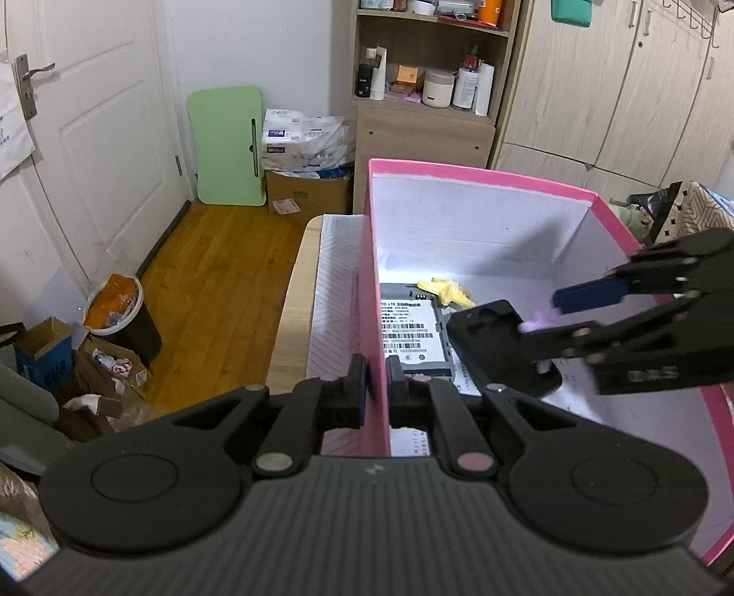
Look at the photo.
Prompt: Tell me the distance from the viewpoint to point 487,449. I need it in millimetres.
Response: Maybe 63 millimetres.

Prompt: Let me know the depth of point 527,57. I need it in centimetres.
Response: 77 centimetres, roughly.

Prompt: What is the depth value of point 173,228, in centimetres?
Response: Around 139 centimetres.

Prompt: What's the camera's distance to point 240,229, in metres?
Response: I'd say 1.43 metres.

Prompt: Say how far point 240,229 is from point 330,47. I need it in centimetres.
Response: approx 85 centimetres

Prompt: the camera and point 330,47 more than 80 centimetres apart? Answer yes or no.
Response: yes

